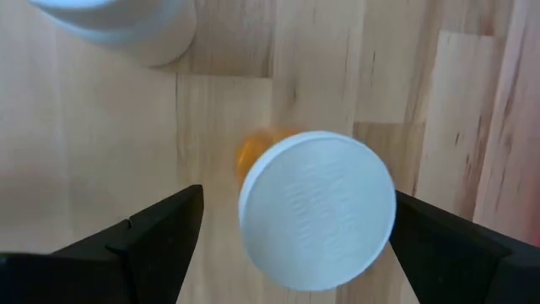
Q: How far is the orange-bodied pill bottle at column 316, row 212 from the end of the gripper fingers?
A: I'd put it at 36 millimetres.
